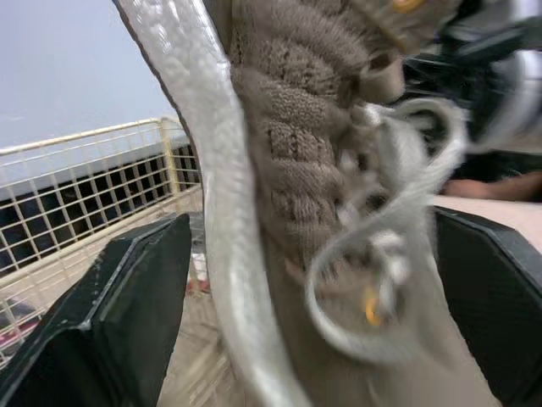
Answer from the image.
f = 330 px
Q: Is it the case that the point at (300, 24) is closer to the camera than the point at (143, 267)?
A. Yes
B. No
A: B.
Q: Is it the case that the point at (270, 193) is closer to the camera than the point at (146, 359)?
A. No
B. Yes
A: A.
Q: What distance is the point at (450, 296) from the camera at?
A. 0.055 m
B. 0.087 m
A: B.
Q: Let me know the depth of the point at (303, 97).
A. 0.092 m
B. 0.141 m
A: A.
Q: What is the distance between the point at (450, 296) and the point at (143, 267), measured point to point?
A. 0.011 m
B. 0.077 m
C. 0.021 m
D. 0.040 m
A: B.
